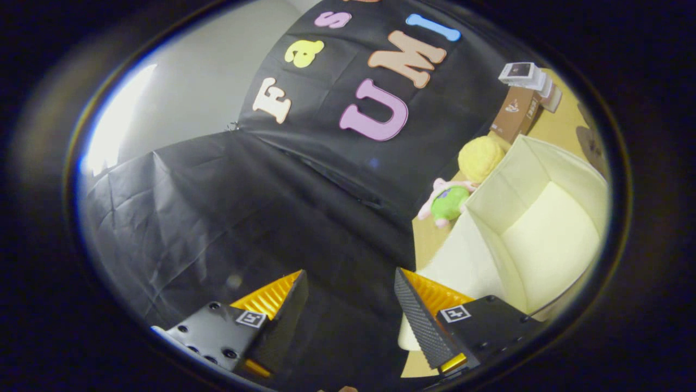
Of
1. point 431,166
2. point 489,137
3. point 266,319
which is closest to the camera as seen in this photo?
point 266,319

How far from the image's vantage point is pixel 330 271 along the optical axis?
0.635 m

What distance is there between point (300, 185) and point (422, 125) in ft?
2.401

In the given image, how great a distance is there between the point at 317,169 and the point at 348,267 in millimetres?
697

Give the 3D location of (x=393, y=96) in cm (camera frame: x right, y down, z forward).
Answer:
(20.4, -59.3, 70.4)

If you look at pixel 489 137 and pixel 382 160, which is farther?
pixel 382 160

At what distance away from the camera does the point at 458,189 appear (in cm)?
47.4

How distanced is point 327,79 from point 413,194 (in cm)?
90.1

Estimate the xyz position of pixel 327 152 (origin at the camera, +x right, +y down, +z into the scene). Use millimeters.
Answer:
(-146, -342, 1000)

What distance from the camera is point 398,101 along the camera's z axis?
0.714 meters

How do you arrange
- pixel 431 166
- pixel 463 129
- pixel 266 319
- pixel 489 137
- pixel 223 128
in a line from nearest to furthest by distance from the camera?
pixel 266 319 → pixel 489 137 → pixel 463 129 → pixel 431 166 → pixel 223 128

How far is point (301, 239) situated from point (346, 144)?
24.64 inches

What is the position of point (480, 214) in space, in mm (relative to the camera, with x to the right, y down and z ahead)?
(266, 27, 300)

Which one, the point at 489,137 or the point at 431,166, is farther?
the point at 431,166

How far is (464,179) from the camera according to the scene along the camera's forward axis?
0.606m

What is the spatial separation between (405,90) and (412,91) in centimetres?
3.3

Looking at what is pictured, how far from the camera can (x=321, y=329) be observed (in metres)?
0.430

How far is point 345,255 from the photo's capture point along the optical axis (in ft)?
2.396

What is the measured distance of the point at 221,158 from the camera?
751 mm

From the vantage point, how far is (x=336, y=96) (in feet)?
2.542

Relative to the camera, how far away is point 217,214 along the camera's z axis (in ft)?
1.802

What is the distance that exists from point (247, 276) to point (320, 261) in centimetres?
28.9

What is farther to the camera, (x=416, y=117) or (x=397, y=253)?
(x=397, y=253)
